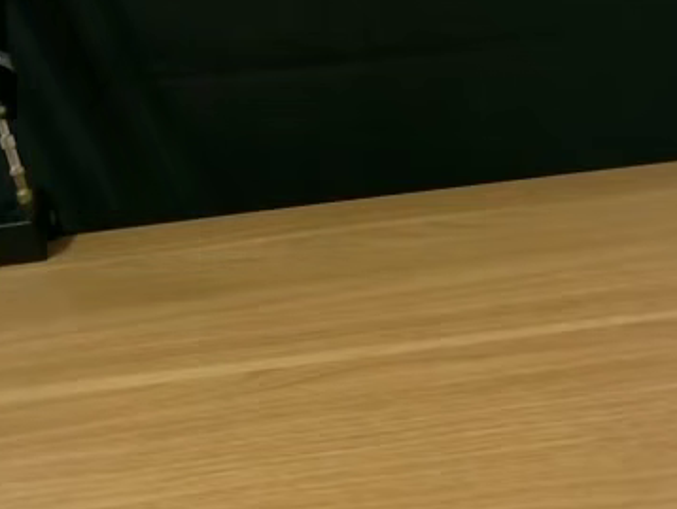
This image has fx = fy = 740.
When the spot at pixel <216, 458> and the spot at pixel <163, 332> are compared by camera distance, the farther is the spot at pixel <163, 332>.
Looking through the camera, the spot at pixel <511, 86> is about 70 centimeters away.
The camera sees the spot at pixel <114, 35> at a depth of 66 centimeters.
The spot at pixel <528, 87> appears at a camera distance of 70 centimeters.
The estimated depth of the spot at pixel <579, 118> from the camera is 72 centimeters.
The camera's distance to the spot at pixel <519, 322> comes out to 43 centimeters.
